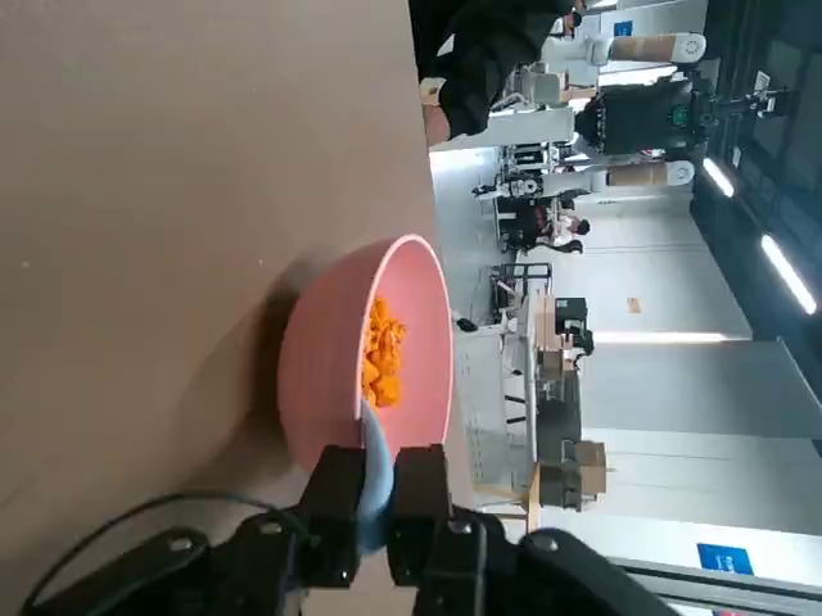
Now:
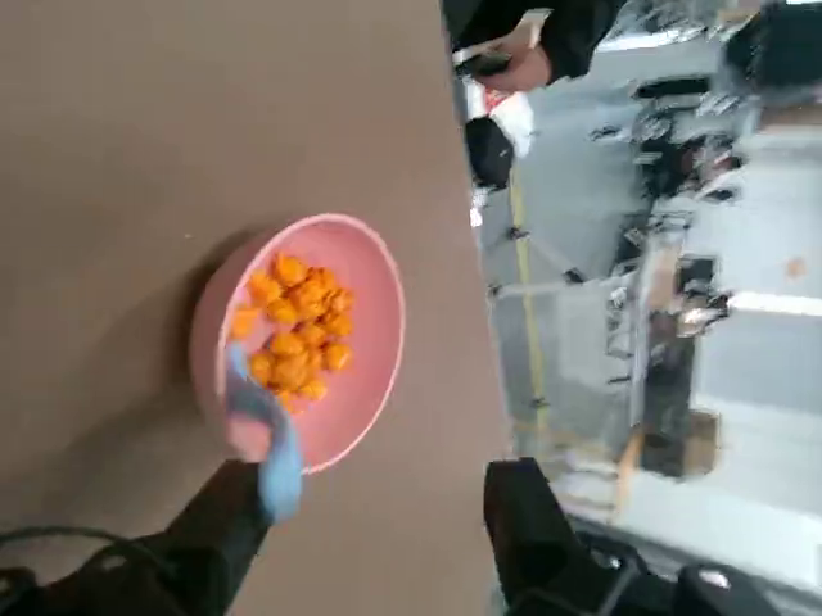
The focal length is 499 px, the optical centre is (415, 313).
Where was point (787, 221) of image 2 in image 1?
[624, 265]
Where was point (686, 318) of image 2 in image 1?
[566, 356]
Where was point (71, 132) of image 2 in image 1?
[169, 130]
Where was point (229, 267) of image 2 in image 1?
[331, 288]
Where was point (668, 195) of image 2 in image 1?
[526, 249]
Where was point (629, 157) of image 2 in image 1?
[494, 215]
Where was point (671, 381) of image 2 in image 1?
[562, 415]
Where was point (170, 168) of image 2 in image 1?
[247, 182]
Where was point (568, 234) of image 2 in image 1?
[449, 287]
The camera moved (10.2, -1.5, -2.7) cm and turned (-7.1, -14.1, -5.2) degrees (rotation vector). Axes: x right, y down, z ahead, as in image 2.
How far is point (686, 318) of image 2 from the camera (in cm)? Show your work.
In image 1: (566, 356)
Lens distortion: small
Without the rotation = (566, 356) rotated by (7.1, 14.1, 5.2) degrees = (710, 316)
Parallax in x = 710 − 686 = 24 px
Pixels from centre = 710 − 415 = 295 px
Depth = (focal length × move right − pixels from centre × move ahead) / parallax = (499 × 10.2 − 295 × (-2.7)) / 24 = (5089.8 − (-796.5)) / 24 = 5886.3 / 24 = 245.3 cm
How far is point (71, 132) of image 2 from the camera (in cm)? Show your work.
In image 1: (169, 130)
Lens distortion: small
Without the rotation = (169, 130) rotated by (7.1, 14.1, 5.2) degrees = (318, 59)
Parallax in x = 318 − 71 = 247 px
Pixels from centre = 318 − 415 = -97 px
Depth = (focal length × move right − pixels from centre × move ahead) / parallax = (499 × 10.2 − (-97) × (-2.7)) / 247 = (5089.8 − 261.9) / 247 = 4827.9 / 247 = 19.5 cm
